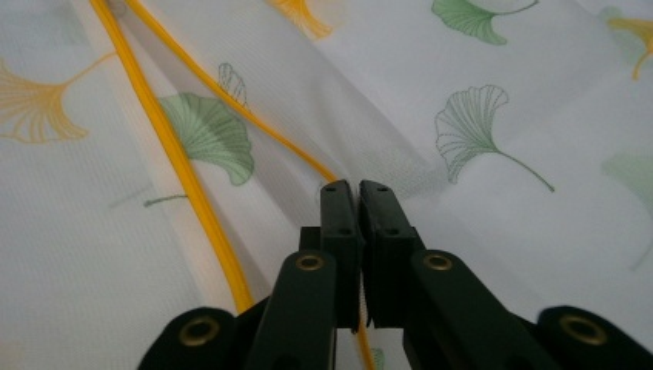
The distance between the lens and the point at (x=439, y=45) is 0.187 m.
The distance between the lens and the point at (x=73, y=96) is 0.147 m.
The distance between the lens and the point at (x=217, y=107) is 0.140 m.
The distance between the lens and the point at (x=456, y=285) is 0.062 m.
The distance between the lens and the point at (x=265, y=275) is 0.112 m.
